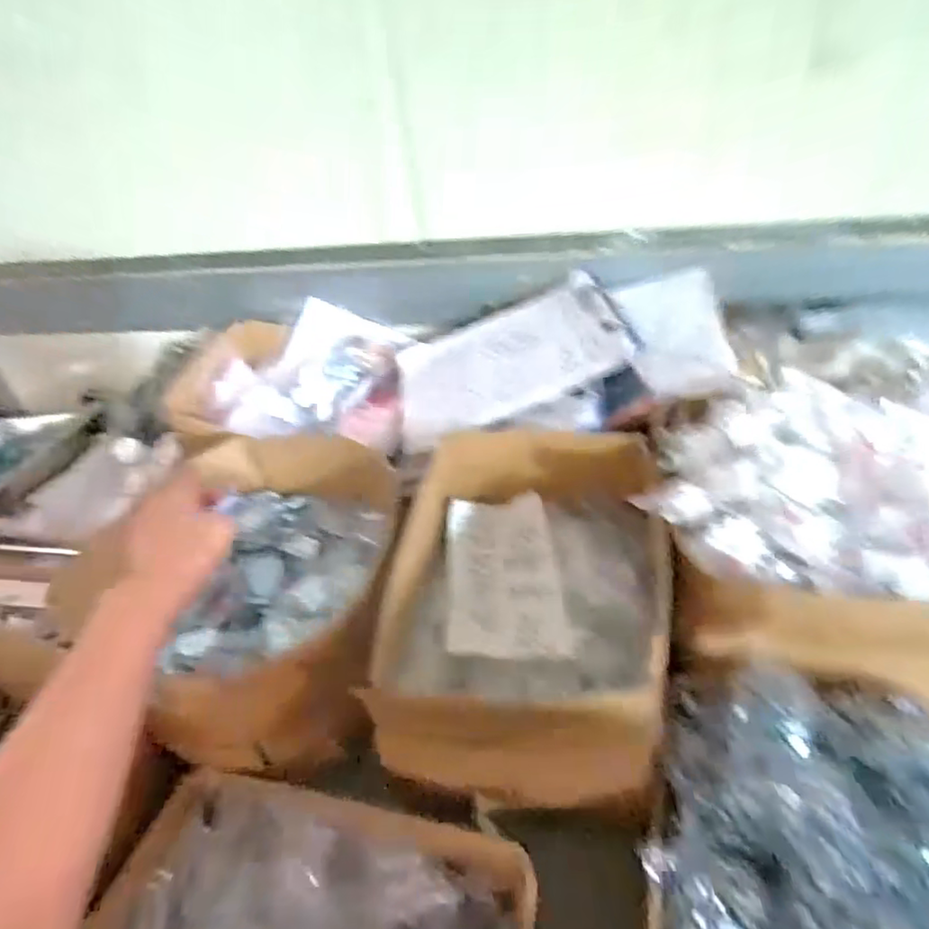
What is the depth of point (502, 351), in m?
0.800
